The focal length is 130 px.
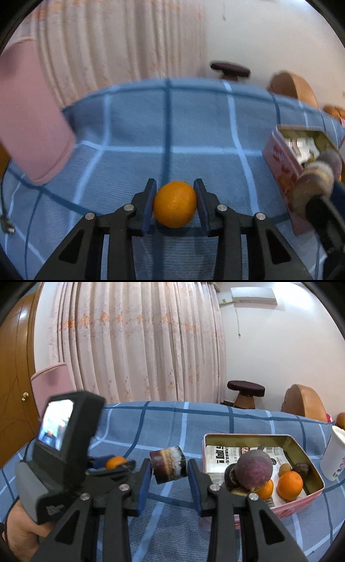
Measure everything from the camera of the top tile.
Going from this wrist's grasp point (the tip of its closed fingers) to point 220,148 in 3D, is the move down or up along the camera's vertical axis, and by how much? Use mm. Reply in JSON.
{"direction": "up", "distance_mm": 34}

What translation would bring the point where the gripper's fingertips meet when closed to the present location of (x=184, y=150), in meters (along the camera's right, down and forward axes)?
(0.015, -0.032, 0.049)

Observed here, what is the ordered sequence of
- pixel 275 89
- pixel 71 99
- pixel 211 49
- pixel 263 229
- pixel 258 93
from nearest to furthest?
1. pixel 263 229
2. pixel 258 93
3. pixel 71 99
4. pixel 275 89
5. pixel 211 49

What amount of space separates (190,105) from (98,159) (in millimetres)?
161

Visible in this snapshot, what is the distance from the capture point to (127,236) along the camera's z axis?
5.5cm

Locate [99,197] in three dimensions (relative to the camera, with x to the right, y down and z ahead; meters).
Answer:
(-0.087, 0.057, 0.131)

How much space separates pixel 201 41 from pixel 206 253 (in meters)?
2.377

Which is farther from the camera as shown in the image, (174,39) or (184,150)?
(174,39)

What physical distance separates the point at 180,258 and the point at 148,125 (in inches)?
7.00

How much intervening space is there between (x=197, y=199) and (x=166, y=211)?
1.07 inches

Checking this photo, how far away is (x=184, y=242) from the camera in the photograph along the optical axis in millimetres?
101

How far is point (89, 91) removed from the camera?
0.691 meters

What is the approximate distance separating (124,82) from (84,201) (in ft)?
3.434

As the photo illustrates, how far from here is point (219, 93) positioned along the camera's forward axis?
198 mm

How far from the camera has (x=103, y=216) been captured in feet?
0.228

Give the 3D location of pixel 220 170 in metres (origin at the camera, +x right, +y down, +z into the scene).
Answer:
(0.058, 0.028, 0.156)

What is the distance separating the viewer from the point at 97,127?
20.8 centimetres

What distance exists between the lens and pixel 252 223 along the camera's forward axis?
63 mm

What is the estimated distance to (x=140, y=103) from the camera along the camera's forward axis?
20.1cm

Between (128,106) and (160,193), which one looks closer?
(160,193)

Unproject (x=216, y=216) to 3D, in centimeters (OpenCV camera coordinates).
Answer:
(2.7, 4.3, 7.2)

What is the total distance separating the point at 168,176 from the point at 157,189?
0.069 ft

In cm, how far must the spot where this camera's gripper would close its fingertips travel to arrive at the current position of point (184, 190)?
3.3

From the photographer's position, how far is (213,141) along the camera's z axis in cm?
18.6

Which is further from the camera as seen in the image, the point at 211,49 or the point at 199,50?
the point at 211,49

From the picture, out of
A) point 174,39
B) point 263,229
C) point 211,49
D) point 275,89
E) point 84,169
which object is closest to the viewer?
point 263,229

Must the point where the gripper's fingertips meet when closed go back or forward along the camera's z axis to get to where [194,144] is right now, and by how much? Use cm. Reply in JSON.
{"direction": "forward", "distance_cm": 5.3}
